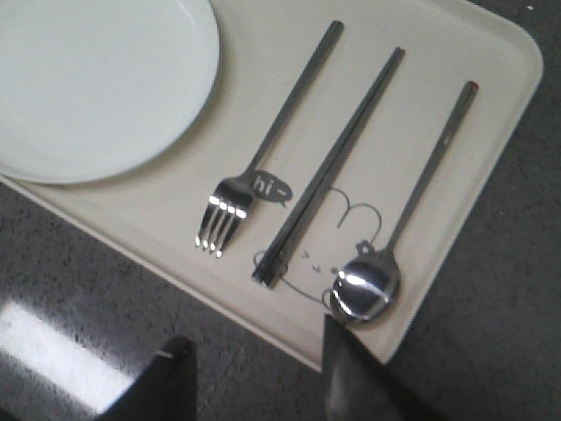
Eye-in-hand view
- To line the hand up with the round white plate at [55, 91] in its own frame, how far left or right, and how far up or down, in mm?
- To center the round white plate at [55, 91] on the tool axis, the gripper moves 135 millimetres to the left and 41 millimetres up.
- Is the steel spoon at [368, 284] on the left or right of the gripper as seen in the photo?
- Going by the photo, right.
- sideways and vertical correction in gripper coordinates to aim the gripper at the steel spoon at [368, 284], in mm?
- The alignment correction needed for the steel spoon at [368, 284] in the gripper's own frame is 63 millimetres to the right and 60 millimetres down.
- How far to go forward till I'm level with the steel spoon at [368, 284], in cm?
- Roughly 16.5 centimetres.
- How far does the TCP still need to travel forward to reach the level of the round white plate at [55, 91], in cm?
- The round white plate at [55, 91] is 24.7 centimetres ahead.
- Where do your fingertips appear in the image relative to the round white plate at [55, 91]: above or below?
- In the image, the fingertips are below the round white plate at [55, 91].
